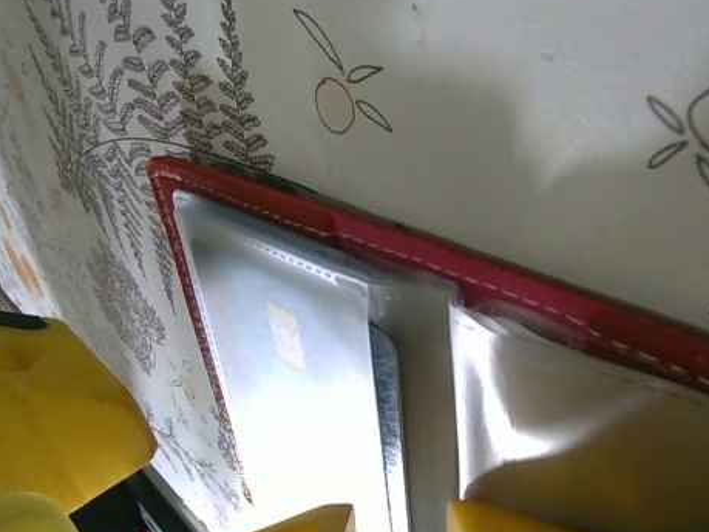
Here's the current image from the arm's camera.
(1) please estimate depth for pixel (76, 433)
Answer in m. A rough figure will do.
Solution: The camera is separated from pixel (76, 433) by 0.12 meters.
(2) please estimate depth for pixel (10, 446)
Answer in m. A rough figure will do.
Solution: The camera is separated from pixel (10, 446) by 0.12 meters.
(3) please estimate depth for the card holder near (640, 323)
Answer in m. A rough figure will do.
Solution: The camera is separated from the card holder near (640, 323) by 0.06 meters.
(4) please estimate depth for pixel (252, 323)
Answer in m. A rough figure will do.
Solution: The camera is separated from pixel (252, 323) by 0.12 meters.
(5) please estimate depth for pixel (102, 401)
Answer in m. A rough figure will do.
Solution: The camera is separated from pixel (102, 401) by 0.11 meters.
